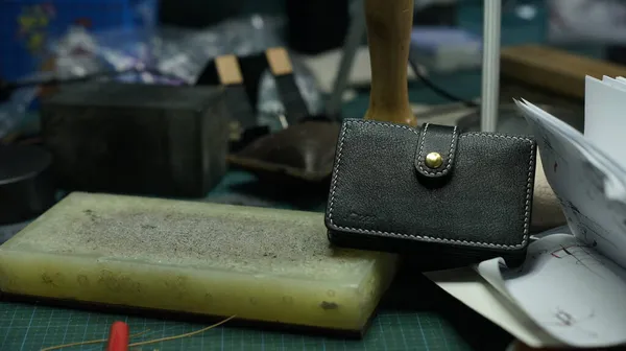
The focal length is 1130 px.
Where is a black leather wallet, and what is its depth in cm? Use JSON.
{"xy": [432, 192], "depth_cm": 63.0}
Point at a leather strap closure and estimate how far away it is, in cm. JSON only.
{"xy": [436, 150], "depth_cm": 63.2}
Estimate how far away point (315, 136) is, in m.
0.797
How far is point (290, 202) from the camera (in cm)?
80.0
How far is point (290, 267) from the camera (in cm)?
63.2
